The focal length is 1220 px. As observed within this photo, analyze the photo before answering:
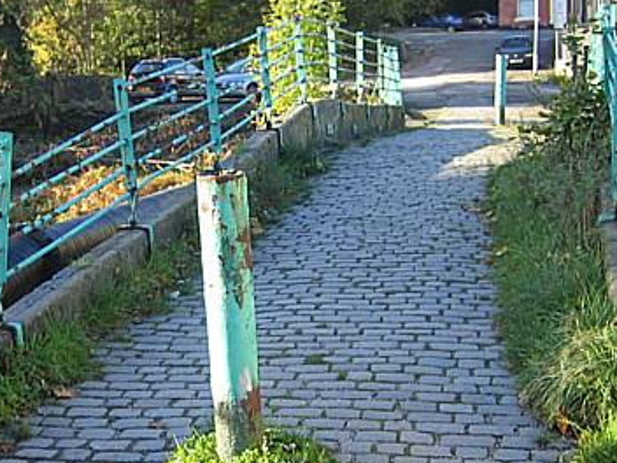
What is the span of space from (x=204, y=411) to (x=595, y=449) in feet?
6.17

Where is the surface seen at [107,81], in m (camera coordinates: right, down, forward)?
(-5.34, -3.99, 32.49)

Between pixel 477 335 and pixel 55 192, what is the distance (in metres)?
10.4

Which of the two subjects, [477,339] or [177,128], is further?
[177,128]

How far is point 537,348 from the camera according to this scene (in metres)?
6.32

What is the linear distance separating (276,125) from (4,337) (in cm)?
781

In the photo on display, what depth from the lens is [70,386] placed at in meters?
6.17

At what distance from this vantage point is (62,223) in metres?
8.27

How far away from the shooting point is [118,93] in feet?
27.5

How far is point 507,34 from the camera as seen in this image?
2627 inches

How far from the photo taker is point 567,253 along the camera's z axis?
7.75 metres

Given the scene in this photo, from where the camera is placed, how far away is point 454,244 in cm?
973

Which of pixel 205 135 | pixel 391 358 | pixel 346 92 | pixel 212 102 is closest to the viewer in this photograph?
pixel 391 358

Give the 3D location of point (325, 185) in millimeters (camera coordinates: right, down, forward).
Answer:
(170, -481, 12799)

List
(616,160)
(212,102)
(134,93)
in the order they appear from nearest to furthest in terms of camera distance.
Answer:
(616,160)
(212,102)
(134,93)

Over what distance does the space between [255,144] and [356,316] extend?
512 centimetres

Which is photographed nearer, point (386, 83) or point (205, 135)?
point (205, 135)

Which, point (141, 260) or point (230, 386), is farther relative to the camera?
point (141, 260)

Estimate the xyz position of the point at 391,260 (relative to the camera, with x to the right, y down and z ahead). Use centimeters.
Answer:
(62, 22, 923)

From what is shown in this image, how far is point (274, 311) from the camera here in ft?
25.4

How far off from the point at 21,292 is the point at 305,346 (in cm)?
187

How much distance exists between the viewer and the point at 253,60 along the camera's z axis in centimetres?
1396

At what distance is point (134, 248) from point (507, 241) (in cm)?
284
